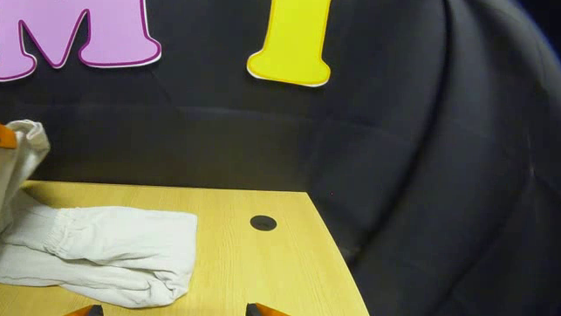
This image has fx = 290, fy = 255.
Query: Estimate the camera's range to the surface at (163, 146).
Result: About 0.553 m
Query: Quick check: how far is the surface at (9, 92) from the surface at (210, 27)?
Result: About 0.433 m
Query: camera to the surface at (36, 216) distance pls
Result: About 0.370 m
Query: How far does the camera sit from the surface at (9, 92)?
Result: About 0.349 m
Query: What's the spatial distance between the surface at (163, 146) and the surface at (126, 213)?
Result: About 0.184 m
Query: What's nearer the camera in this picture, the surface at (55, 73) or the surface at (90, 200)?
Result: The surface at (55, 73)
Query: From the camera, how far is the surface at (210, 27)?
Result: About 0.430 m
